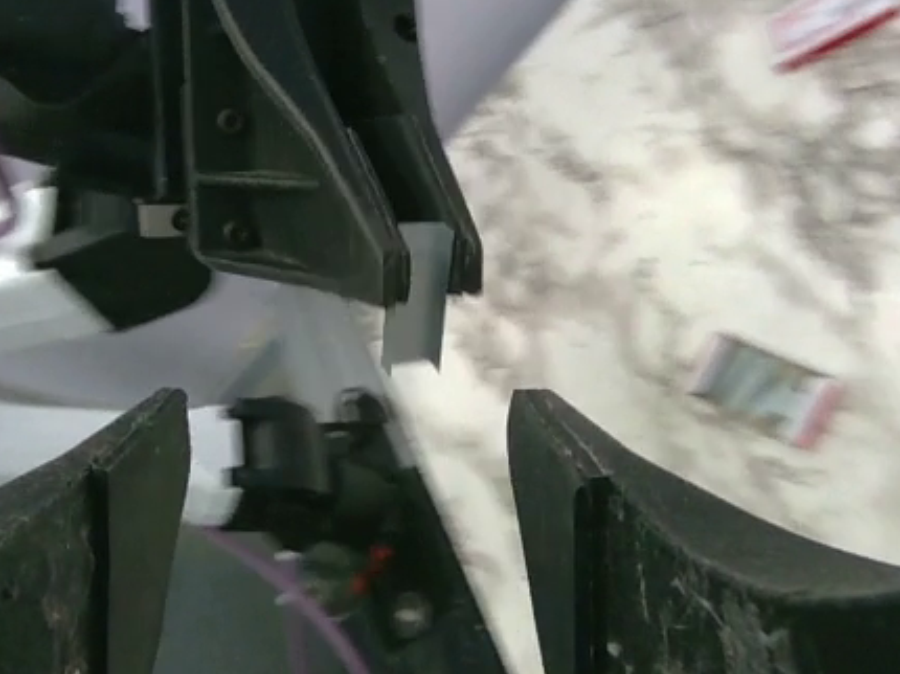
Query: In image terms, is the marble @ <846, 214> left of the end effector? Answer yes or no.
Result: No
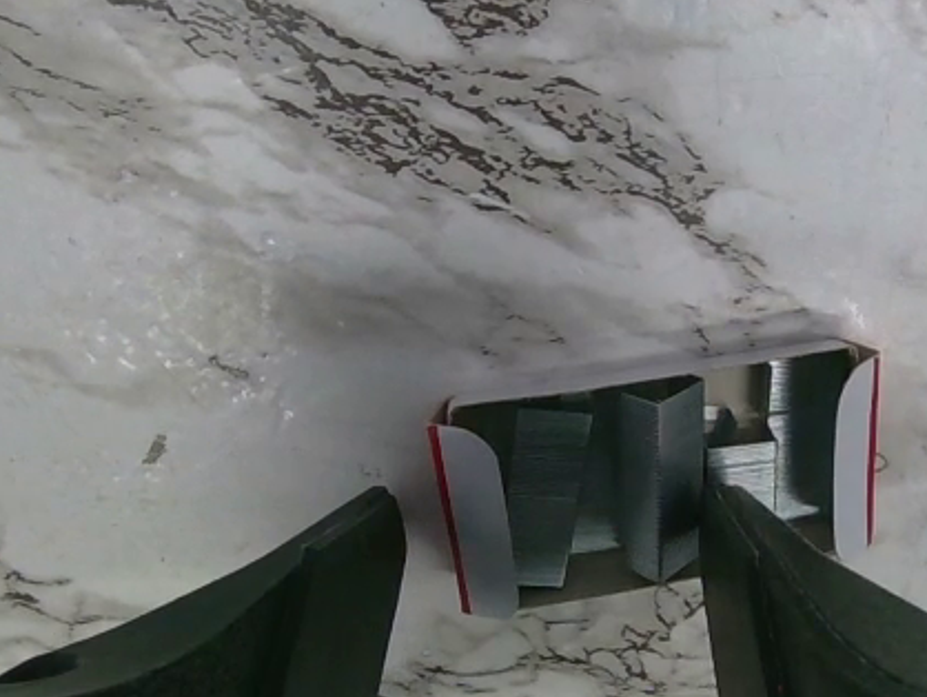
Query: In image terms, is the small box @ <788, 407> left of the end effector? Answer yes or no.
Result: No
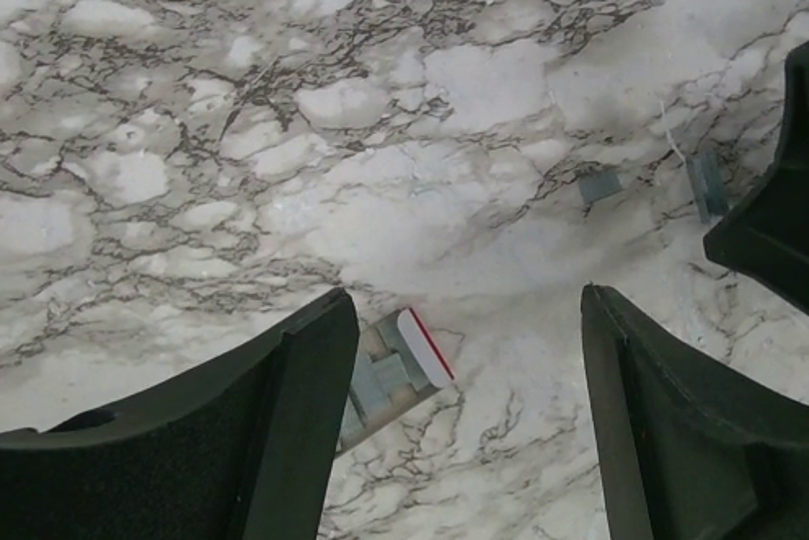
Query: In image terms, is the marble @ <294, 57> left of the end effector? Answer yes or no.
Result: Yes
